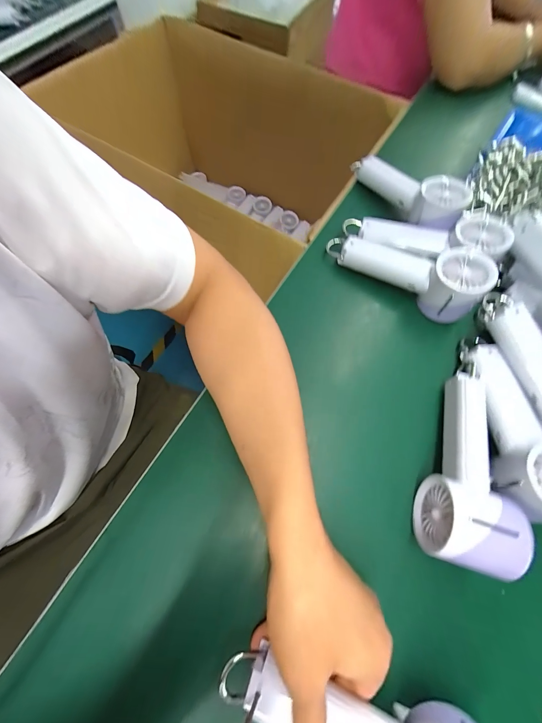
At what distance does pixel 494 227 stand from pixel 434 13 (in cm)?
34.0

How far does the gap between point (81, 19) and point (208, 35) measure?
0.618 m

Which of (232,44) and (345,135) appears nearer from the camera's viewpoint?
(232,44)

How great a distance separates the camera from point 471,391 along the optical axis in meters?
0.279

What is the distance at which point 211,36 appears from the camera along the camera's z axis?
601 millimetres

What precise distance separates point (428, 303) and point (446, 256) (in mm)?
56

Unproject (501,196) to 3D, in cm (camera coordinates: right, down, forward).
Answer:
(31.7, -22.6, 37.0)

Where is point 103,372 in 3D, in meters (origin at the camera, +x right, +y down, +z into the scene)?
(-0.188, 0.012, 0.301)

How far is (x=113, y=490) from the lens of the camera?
0.440 metres

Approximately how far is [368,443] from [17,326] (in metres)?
0.428

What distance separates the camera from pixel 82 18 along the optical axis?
32.91 inches

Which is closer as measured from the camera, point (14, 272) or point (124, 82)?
point (14, 272)

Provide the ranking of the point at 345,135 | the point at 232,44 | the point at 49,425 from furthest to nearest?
the point at 345,135, the point at 232,44, the point at 49,425

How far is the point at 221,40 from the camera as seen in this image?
59.3 centimetres

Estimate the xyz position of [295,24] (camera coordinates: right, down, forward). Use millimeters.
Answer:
(73, -1016, 812)

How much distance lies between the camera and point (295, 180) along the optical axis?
3.395 ft

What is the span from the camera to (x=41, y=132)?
157mm

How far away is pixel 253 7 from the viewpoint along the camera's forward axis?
1.052 metres

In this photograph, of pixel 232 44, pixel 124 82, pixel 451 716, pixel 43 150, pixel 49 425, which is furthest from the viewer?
pixel 124 82

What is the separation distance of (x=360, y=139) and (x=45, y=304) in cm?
92.7

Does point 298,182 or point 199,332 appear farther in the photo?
point 298,182

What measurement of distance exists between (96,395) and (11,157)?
0.718 feet

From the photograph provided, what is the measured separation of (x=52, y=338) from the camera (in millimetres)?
213
